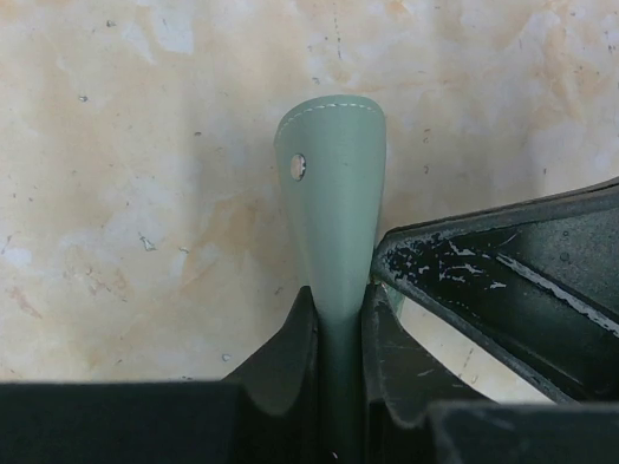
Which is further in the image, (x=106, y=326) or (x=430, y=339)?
(x=430, y=339)

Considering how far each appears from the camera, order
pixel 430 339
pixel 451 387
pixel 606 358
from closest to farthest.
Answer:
pixel 451 387 → pixel 606 358 → pixel 430 339

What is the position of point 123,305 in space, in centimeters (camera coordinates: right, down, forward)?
(-5.9, 2.3, 16.8)

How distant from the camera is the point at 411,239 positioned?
0.145m

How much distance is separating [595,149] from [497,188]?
0.061m

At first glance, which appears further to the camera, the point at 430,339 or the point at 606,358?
the point at 430,339

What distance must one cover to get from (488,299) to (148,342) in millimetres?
108

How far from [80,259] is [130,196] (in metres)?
0.025

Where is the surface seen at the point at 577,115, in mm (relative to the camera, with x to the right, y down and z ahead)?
(124, -54, 228)

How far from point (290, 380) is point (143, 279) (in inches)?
4.01

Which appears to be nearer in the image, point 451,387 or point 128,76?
point 451,387

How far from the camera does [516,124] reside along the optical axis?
21.7 cm

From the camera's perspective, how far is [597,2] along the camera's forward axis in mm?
233

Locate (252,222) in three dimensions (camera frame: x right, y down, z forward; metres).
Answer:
(-0.020, -0.003, 0.181)

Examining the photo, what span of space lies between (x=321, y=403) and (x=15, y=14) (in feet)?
0.480

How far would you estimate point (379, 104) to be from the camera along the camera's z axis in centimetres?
19.7

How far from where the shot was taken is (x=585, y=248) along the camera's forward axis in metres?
0.128

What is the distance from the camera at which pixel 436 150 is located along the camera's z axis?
0.669ft

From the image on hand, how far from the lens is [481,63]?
0.694ft

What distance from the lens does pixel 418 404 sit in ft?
0.226

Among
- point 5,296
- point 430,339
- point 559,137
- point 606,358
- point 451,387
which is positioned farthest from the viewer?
point 559,137

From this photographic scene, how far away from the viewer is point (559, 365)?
13.3cm
